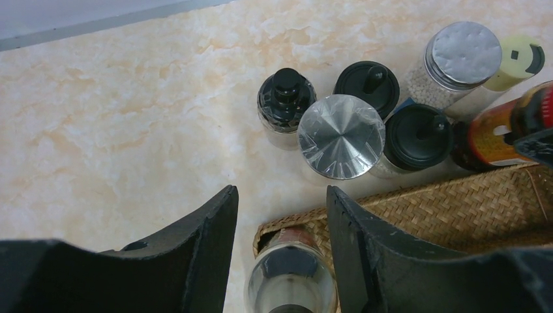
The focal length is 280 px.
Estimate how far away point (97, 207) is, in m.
0.378
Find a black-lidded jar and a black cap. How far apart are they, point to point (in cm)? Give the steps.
Black-lidded jar: at (287, 96), depth ≈ 25.2 cm
Black cap: at (367, 81), depth ≈ 25.0 cm
Gap in the image plane ≈ 7.2 cm
Depth gap = 25.2 − 25.0 = 0.2 cm
Total distance = √(gap in the image plane² + depth gap²) = √(7.2² + 0.2²) = 7.2 cm
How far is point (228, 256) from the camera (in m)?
0.122
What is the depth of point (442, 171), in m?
0.362
